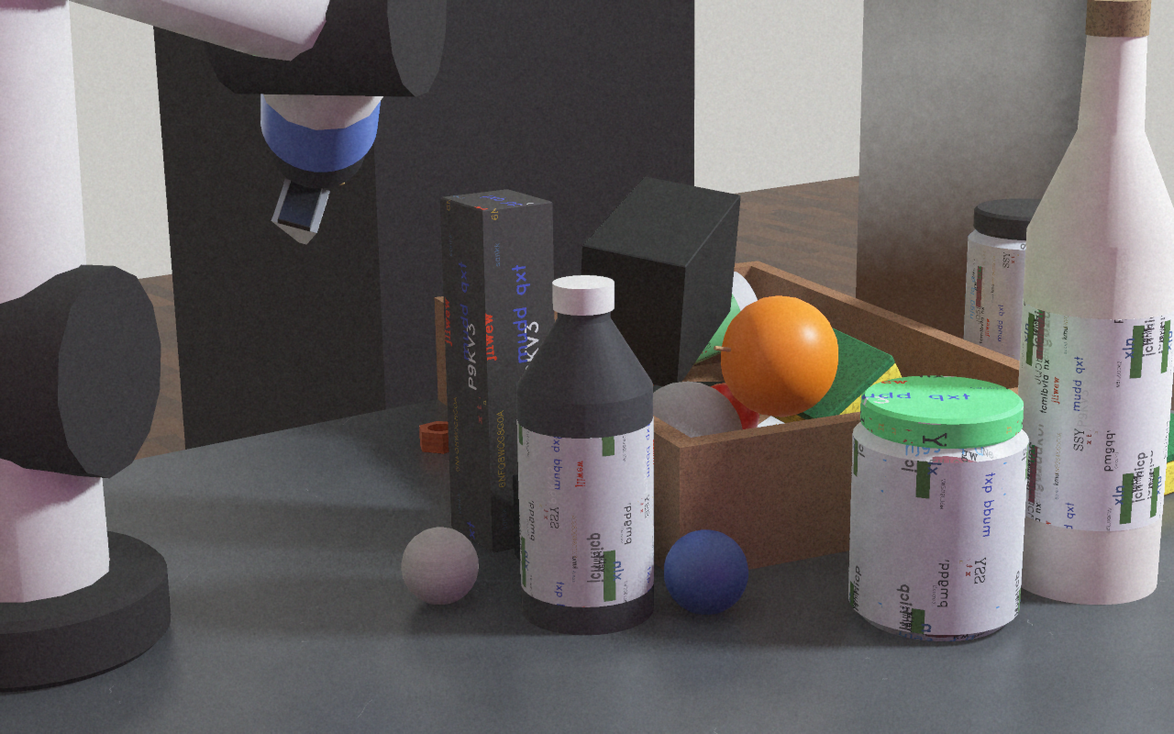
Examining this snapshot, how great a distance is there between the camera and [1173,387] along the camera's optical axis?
4354 millimetres

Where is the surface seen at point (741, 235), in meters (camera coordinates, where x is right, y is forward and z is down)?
(0.527, 6.188, -0.449)

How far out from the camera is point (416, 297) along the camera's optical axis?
2213 mm

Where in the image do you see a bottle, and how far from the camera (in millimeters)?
(1100, 337), 889 millimeters

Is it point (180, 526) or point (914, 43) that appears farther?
point (914, 43)

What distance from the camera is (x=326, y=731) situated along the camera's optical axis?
80.2cm

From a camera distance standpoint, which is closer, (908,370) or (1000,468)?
(1000,468)

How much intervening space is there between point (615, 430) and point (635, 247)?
0.917 ft

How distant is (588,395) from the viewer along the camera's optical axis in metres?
0.867

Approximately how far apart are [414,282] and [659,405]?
1176 mm

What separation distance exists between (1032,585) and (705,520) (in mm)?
172

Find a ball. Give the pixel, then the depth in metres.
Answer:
(439, 565), 0.916 metres

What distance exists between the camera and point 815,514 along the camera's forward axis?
98.7 centimetres

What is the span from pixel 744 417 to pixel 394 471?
223mm

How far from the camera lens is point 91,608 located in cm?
85.0

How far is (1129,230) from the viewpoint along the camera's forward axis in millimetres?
877

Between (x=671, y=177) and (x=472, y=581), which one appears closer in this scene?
(x=472, y=581)

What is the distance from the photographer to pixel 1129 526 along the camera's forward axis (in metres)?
0.916

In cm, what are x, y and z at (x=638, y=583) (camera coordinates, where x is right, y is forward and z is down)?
(2.6, 90.3, 10.7)
